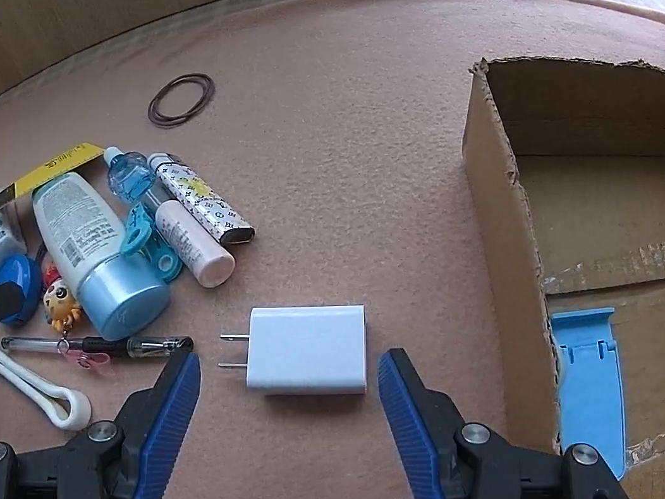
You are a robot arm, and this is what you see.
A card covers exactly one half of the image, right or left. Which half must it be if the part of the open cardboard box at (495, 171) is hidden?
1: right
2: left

1: right

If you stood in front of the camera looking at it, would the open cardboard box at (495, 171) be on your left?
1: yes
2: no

1: yes

